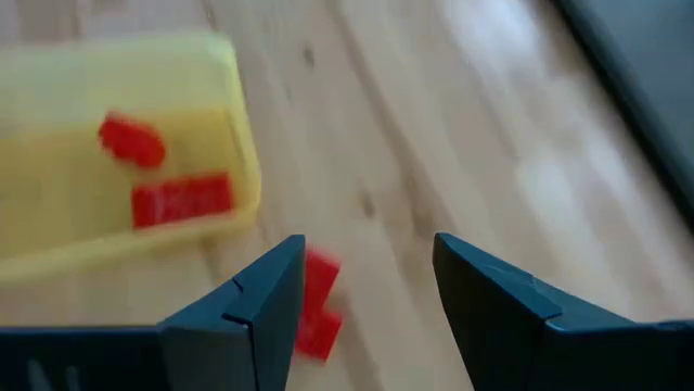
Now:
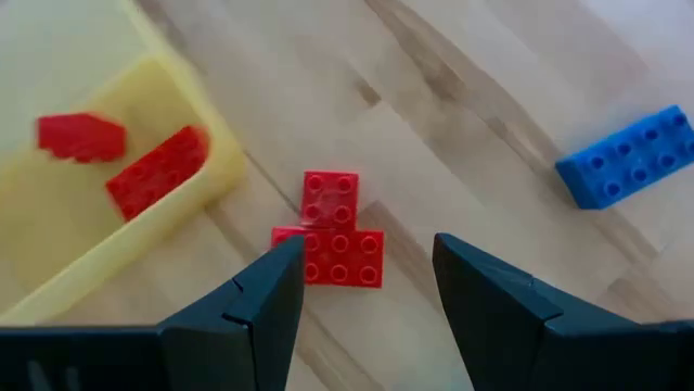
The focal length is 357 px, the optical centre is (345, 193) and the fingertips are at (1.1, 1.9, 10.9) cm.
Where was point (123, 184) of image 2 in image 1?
[148, 194]
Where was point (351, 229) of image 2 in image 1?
[320, 307]
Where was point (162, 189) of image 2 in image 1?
[181, 212]
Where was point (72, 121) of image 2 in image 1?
[135, 124]
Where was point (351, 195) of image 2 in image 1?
[329, 279]
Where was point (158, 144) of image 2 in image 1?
[192, 174]
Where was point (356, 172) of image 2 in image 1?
[339, 261]
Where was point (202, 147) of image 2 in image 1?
[232, 191]
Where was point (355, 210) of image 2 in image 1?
[327, 292]
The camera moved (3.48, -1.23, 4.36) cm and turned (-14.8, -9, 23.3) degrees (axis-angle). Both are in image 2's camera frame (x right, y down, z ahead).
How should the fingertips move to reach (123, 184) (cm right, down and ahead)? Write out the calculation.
In image 1: (148, 194)
Lens distortion: small
Corrected for the turn = (148, 194) rotated by (14.8, 9, -23.3) degrees = (211, 169)
Disparity in x = 211 − 123 = 88 px
Pixels from centre = 211 − 345 = -134 px
Depth = (focal length × move right − pixels from centre × move ahead) / disparity = (357 × 3.48 − (-134) × 4.36) / 88 = (1242.36 − (-584.24)) / 88 = 1826.6 / 88 = 20.8 cm
Right of the camera ≈ -13.1 cm
Down from the camera ≈ -0.6 cm
Offset = (right, down, depth) − fingertips = (-13.1, -0.6, 20.8) − (1.1, 1.9, 10.9) = (-14.2, -2.5, 9.9) cm
If I closed now, would that point be between the fingertips? no
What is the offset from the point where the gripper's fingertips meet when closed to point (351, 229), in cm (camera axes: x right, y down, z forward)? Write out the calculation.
In image 1: (320, 307)
Lens distortion: small
Corrected for the turn = (320, 307) rotated by (14.8, 9, -23.3) degrees = (402, 203)
Disparity in x = 402 − 351 = 51 px
Pixels from centre = 402 − 345 = 57 px
Depth = (focal length × move right − pixels from centre × move ahead) / disparity = (357 × 3.48 − 57 × 4.36) / 51 = (1242.36 − 248.52) / 51 = 993.84 / 51 = 19.5 cm
Right of the camera = (x − centre x) × depth / focal length = (351 − 345) × 19.5 / 357 = 0.3 cm
Down from the camera = (y − centre y) × depth / focal length = (229 − 193) × 19.5 / 357 = 2.0 cm
Offset = (right, down, depth) − fingertips = (0.3, 2.0, 19.5) − (1.1, 1.9, 10.9) = (-0.8, 0.1, 8.6) cm
If I closed now, would that point be between the fingertips? no
